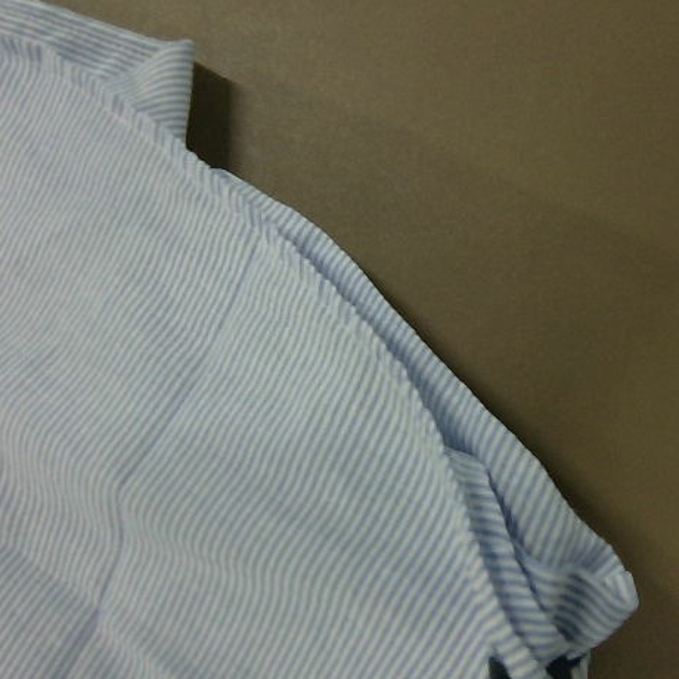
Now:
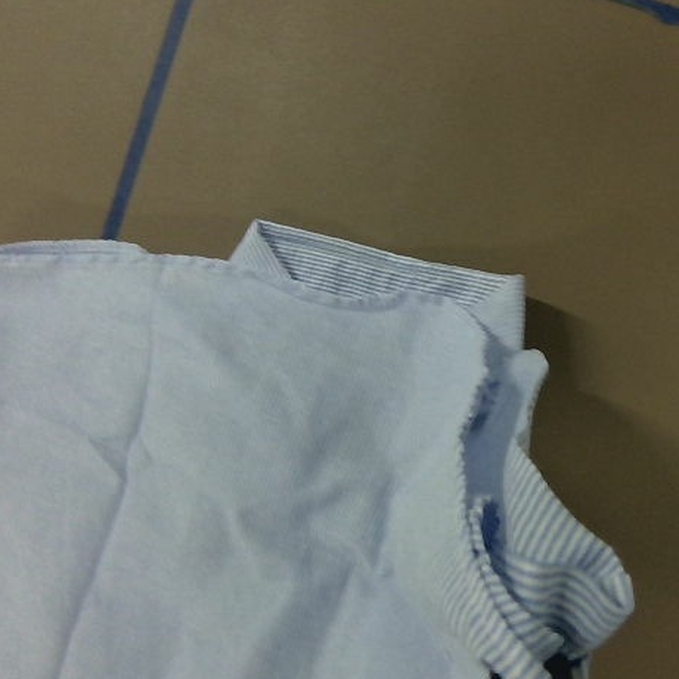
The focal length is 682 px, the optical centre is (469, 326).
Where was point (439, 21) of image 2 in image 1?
out of view
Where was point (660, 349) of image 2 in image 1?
[617, 243]
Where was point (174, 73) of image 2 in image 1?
out of view
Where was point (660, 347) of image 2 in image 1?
[618, 240]
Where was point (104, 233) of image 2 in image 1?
out of view
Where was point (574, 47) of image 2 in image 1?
out of view
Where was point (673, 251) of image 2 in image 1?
[652, 85]
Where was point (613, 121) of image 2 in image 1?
out of view
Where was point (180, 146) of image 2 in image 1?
out of view
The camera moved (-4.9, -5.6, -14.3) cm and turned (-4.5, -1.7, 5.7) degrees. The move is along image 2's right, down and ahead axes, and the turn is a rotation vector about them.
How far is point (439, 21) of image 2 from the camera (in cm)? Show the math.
Same point in image 1: out of view, so can't triangulate
Depth by eye ~ 35.8 cm
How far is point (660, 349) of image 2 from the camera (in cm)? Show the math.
Same point in image 1: (617, 243)
Lens distortion: small
With the camera's turn undone = (617, 243) rotated by (4.5, 1.7, -5.7) degrees = (629, 172)
Parallax in y = 172 - 349 = -177 px
Pixels from centre = 172 - 326 = -154 px
Depth = (focal length * move down - pixels from centre * move ahead) / parallax = (682 * (-5.6) - (-154) * (-14.3)) / (-177) = (-3819.2 - 2202.2) / (-177) = -6021.4 / (-177) = 34.0 cm
